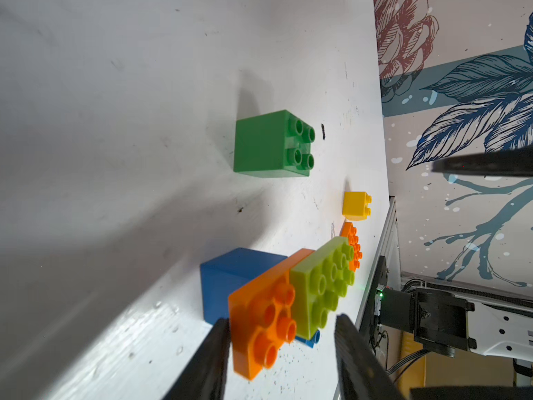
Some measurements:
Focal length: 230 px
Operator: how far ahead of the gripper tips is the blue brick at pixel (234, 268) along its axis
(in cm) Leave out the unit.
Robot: 3.2
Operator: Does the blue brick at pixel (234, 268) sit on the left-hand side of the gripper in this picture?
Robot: Yes
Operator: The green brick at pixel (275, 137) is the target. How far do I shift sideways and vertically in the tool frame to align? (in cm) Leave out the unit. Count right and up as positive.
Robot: -0.3, 5.6
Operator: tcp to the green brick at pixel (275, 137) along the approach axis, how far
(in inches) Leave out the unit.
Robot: 2.7
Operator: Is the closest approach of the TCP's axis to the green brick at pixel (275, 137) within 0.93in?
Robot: No
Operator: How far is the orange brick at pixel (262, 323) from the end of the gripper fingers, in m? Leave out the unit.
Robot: 0.008
